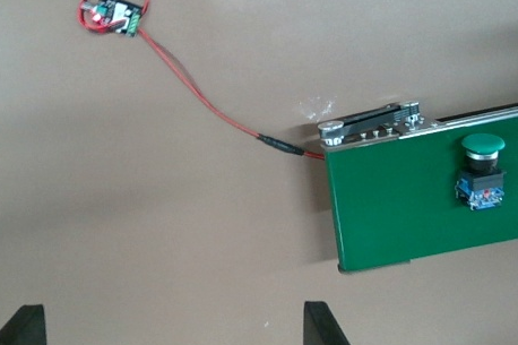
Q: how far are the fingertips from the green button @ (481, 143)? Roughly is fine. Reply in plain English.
approx 432 millimeters
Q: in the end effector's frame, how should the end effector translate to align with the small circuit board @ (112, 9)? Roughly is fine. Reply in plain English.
93 millimeters to the left and 187 millimeters up should do it.
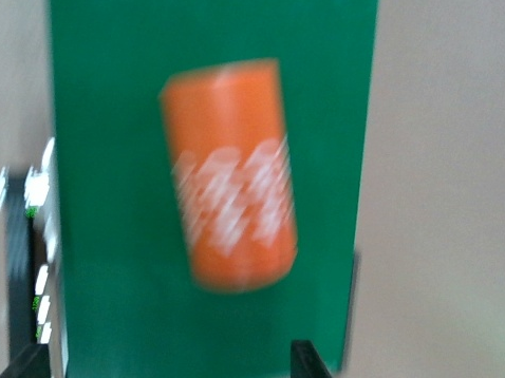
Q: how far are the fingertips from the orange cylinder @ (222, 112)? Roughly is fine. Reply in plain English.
approx 97 millimeters
